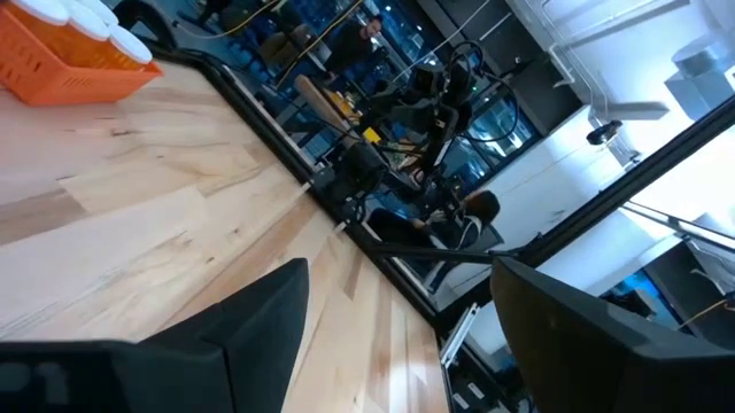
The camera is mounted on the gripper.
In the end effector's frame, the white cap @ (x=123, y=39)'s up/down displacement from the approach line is 91 mm up.
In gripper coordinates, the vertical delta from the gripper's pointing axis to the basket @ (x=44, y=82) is 51 mm up.
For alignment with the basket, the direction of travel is left.
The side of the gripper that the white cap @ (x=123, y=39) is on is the left.
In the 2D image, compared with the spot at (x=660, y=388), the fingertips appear higher.
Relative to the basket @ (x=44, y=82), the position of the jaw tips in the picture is lower.
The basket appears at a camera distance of 299 mm.
